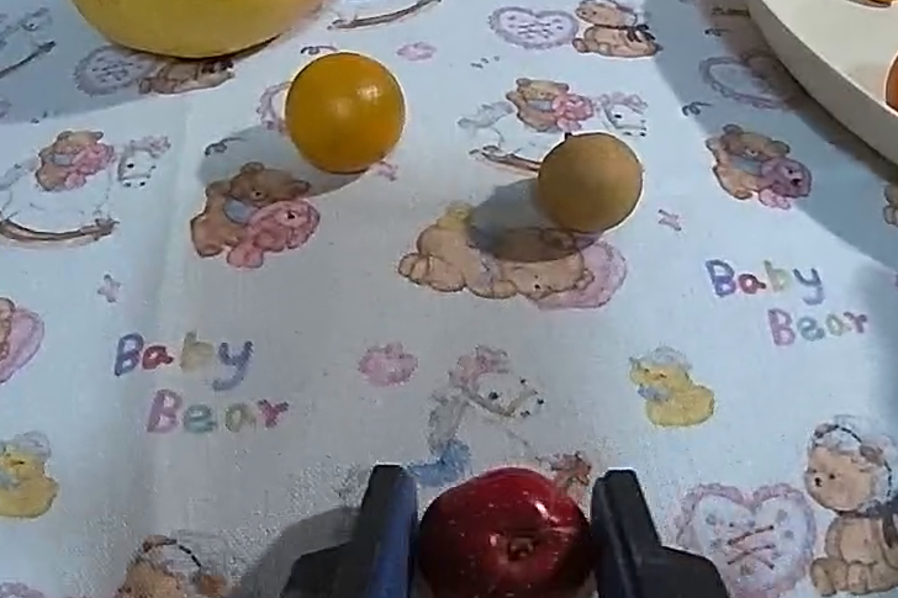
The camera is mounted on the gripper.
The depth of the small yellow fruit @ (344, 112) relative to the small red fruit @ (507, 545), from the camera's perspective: farther.
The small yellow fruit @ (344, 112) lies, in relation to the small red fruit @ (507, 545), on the left side of it in the image.
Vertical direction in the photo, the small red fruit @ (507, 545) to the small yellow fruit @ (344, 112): up.
